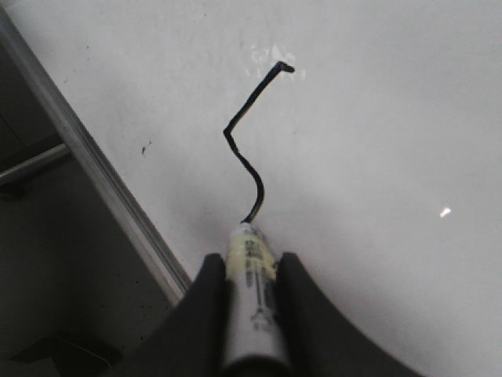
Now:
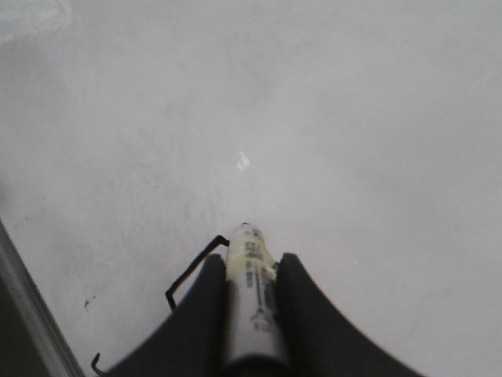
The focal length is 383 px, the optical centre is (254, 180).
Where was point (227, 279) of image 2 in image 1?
on the gripper
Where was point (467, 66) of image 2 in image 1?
out of view
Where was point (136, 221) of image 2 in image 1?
[186, 58]
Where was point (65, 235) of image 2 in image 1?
[114, 82]
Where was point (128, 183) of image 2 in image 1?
[174, 15]
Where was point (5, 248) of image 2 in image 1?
[57, 103]
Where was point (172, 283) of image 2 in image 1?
[230, 121]
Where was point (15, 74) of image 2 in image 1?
out of view
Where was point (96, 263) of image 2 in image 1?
[149, 108]
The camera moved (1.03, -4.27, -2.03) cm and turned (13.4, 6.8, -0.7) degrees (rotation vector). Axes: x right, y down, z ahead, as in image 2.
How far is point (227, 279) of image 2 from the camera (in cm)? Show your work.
Match in image 1: it moves with the camera, so can't triangulate
Depth ~ 10.2 cm
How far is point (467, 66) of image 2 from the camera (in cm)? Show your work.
Match in image 1: out of view, so can't triangulate
Depth ~ 17.3 cm
